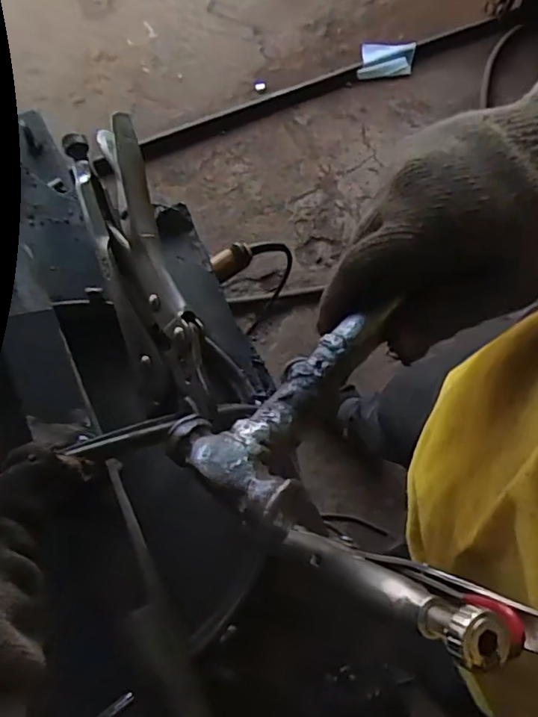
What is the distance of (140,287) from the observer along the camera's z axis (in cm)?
28.1

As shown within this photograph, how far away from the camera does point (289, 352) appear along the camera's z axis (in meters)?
1.24

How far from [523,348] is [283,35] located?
1.47m

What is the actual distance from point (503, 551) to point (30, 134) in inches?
28.97

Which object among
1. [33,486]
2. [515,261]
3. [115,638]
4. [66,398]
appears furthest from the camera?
[115,638]

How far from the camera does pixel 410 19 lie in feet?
5.05

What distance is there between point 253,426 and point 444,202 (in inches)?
4.73

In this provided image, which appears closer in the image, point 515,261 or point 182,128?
point 515,261

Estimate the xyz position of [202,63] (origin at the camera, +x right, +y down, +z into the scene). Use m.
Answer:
(-0.166, -0.741, 1.422)

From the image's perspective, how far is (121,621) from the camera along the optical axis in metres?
0.29

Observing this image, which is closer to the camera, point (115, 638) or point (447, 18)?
point (115, 638)

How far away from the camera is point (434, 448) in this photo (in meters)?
0.32

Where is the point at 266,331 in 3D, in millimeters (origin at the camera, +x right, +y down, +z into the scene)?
(-6, -60, 1243)

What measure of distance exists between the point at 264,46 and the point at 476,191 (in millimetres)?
1437

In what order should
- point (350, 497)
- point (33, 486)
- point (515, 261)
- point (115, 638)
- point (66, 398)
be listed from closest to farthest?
1. point (33, 486)
2. point (515, 261)
3. point (66, 398)
4. point (115, 638)
5. point (350, 497)

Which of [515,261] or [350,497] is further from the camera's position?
[350,497]

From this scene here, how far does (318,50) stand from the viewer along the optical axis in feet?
4.82

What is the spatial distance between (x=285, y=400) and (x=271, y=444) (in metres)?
0.02

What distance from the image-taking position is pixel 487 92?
4.948 ft

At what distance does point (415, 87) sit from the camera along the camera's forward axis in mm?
1450

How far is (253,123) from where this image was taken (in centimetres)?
136.3

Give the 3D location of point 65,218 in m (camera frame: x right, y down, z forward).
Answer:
(-0.138, -0.095, 0.383)

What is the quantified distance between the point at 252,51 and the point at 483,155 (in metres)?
1.41
